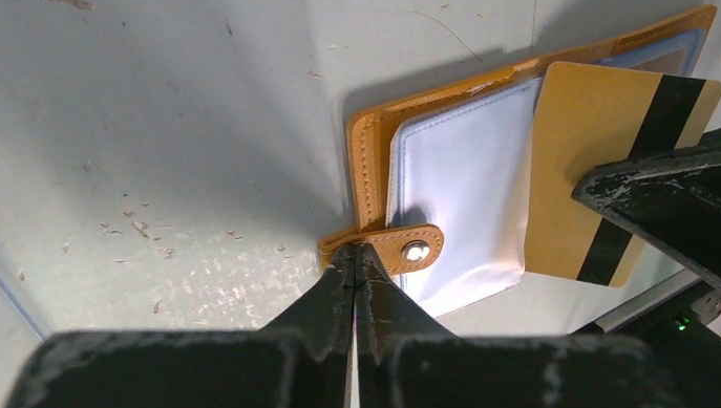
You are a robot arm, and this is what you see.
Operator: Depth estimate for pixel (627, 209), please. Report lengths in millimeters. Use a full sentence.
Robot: From the viewpoint of this photo, pixel (627, 209) is 158 millimeters away.
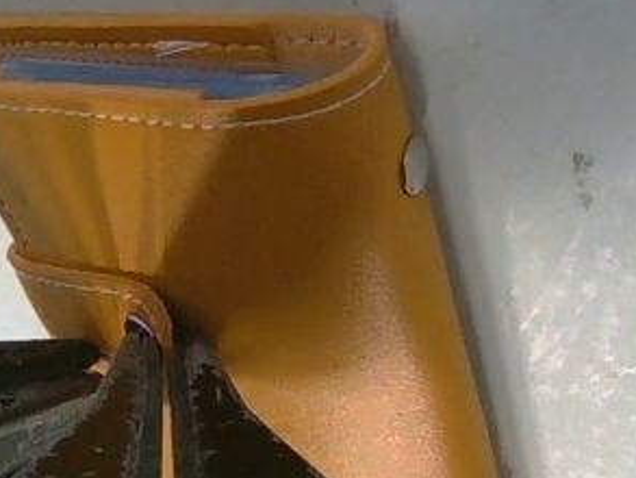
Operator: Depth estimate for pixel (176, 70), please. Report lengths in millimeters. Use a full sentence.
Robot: From the viewpoint of this photo, pixel (176, 70) is 118 millimeters away.
